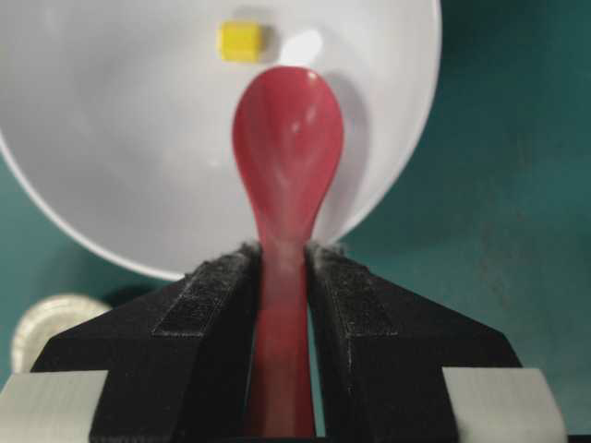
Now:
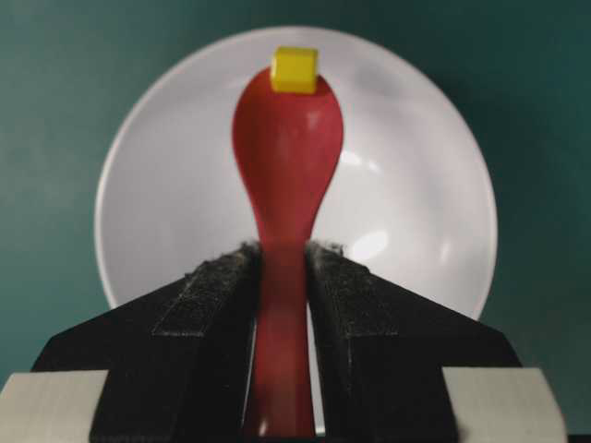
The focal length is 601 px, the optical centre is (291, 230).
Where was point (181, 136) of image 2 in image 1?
out of view
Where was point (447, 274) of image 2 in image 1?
[405, 64]
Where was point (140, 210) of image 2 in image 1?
[35, 13]
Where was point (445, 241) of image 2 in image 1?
[402, 24]
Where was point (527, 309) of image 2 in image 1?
[508, 117]
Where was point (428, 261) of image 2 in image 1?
[385, 55]
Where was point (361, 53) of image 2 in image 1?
out of view
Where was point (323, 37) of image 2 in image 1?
out of view
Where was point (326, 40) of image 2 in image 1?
out of view
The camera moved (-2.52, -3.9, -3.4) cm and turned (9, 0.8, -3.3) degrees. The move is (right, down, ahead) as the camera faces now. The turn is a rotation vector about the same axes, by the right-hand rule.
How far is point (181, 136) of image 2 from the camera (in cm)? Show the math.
Match in image 1: out of view, so can't triangulate
Depth ≈ 25.2 cm
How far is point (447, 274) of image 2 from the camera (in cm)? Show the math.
Match in image 1: (405, 64)
Lens distortion: small
Corrected for the turn = (405, 64) rotated by (-9, -0.8, 3.3) degrees = (400, 169)
Parallax in y = 169 - 274 = -105 px
Pixels from centre = 169 - 230 = -61 px
Depth = (focal length · move down - pixels from centre · move ahead) / parallax = (601 · (-3.9) - (-61) · (-3.4)) / (-105) = (-2343.9 - 207.4) / (-105) = -2551.3 / (-105) = 24.3 cm
